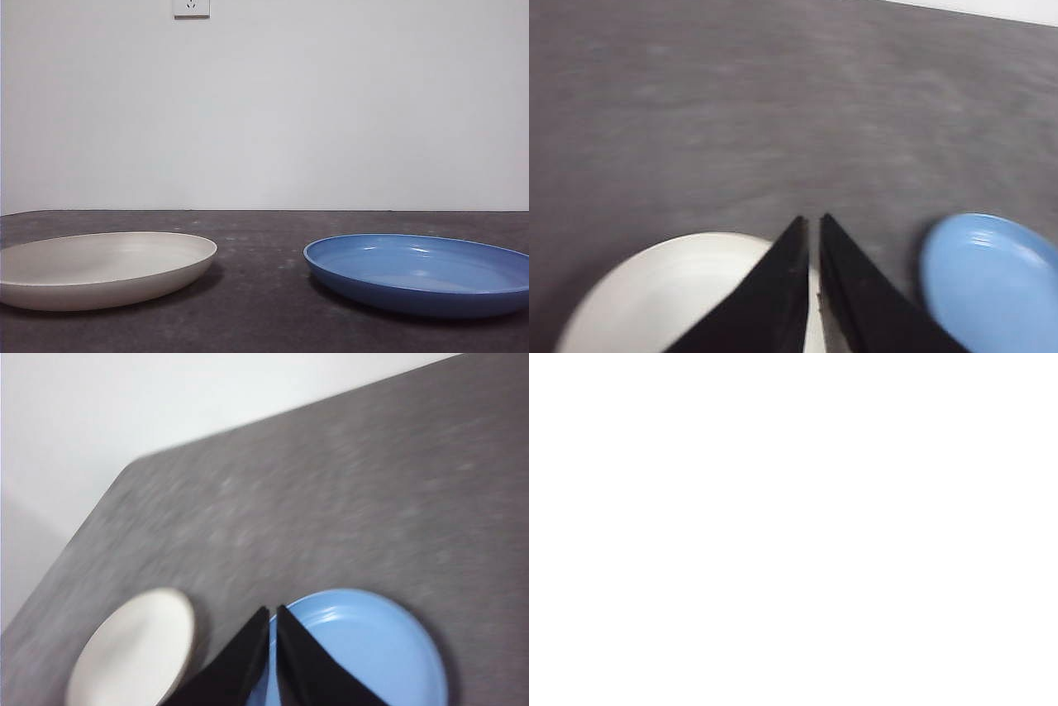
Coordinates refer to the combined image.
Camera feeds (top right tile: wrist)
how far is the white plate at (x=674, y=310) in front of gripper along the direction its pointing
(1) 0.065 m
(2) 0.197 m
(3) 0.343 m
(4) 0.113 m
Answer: 2
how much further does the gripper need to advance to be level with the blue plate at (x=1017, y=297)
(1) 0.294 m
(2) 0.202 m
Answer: 1
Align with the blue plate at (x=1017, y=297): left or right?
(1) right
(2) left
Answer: 1
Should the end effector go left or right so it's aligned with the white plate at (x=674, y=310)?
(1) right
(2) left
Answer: 2
